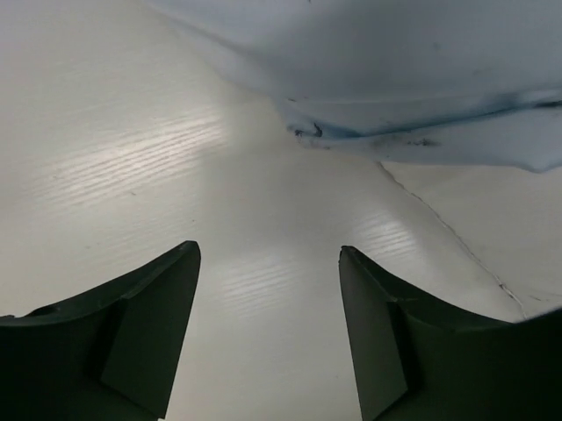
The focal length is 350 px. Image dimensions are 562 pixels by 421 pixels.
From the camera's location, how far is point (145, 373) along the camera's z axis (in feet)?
0.308

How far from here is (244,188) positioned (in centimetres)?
24.3

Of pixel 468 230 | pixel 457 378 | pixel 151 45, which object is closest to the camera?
pixel 457 378

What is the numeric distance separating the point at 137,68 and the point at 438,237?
0.247 metres

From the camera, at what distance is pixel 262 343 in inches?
10.80

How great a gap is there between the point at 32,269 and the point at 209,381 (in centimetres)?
15.6

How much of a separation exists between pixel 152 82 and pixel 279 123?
0.283 ft

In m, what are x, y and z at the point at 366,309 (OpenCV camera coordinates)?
(0.026, 0.029, 0.103)

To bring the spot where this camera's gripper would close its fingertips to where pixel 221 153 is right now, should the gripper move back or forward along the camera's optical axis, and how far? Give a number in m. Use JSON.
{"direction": "forward", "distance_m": 0.086}

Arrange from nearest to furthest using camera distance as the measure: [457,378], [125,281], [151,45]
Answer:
[457,378] → [125,281] → [151,45]

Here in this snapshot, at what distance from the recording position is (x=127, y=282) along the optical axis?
0.097m

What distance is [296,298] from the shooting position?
26.8cm

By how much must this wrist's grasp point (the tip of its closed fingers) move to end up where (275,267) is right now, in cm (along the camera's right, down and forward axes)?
(0.2, 2.4, 11.1)

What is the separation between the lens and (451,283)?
0.922 feet

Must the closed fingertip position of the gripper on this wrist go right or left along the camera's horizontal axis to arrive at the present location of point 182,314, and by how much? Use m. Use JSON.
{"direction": "left", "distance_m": 0.031}

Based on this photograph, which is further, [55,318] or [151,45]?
[151,45]

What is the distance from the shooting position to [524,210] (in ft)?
0.894

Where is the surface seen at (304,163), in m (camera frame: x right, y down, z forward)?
(0.016, -0.035, 0.244)

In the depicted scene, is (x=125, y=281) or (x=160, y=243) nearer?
(x=125, y=281)

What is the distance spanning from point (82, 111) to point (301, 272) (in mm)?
186

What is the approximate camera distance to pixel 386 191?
25.6 cm

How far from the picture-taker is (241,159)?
23.8cm

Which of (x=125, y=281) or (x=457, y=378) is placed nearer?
(x=457, y=378)

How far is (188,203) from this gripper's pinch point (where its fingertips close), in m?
0.112

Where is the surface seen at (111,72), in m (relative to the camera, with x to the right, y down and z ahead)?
(-0.107, -0.090, 0.217)

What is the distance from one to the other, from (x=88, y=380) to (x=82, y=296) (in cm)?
2.8

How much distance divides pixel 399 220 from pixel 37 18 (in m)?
0.273
